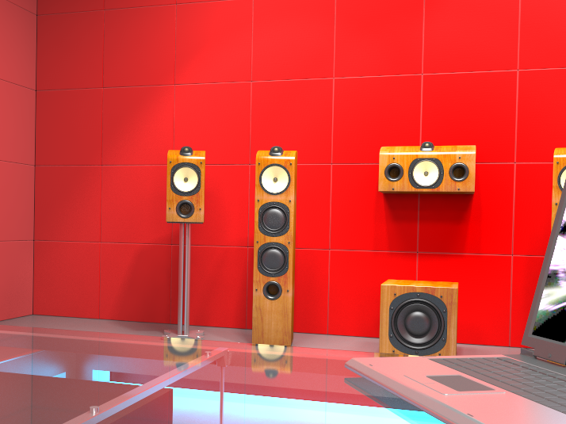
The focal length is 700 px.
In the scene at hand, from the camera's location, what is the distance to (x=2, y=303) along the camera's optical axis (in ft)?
14.1

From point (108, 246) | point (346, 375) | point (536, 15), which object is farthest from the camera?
point (108, 246)

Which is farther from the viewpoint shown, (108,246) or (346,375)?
(108,246)

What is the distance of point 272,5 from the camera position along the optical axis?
4252mm

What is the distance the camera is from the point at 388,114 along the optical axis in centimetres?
407

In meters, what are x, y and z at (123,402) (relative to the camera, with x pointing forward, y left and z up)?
(0.75, 0.17, -0.21)

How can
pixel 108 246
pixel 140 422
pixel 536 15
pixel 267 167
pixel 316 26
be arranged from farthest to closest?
pixel 108 246 → pixel 316 26 → pixel 536 15 → pixel 267 167 → pixel 140 422

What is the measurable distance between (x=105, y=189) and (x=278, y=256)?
147 cm

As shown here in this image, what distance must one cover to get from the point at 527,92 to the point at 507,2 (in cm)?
50

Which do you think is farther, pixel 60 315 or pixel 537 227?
pixel 60 315

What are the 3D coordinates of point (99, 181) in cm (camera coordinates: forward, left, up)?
(451, 119, 20)

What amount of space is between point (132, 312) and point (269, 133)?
143cm

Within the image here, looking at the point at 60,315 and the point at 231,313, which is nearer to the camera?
the point at 231,313

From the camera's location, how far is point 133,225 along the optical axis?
444 centimetres

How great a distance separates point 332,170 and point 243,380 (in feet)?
10.9

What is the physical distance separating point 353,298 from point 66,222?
6.36ft

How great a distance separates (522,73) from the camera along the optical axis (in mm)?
3901

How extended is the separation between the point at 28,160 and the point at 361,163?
2.18m

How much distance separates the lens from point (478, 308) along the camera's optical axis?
3.92 metres

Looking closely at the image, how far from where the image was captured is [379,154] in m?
4.08

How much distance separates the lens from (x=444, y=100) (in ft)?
13.1

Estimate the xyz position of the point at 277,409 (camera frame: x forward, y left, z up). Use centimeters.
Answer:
(74, 1, -21)

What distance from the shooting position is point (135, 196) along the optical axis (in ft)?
14.6
